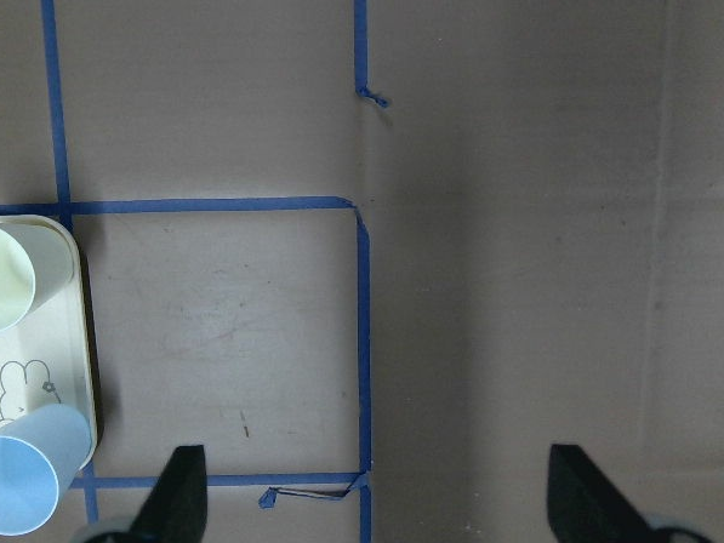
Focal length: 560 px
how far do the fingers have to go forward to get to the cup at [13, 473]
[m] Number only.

0.274

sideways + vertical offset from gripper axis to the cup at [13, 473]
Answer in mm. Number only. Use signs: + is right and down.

(-277, 151)

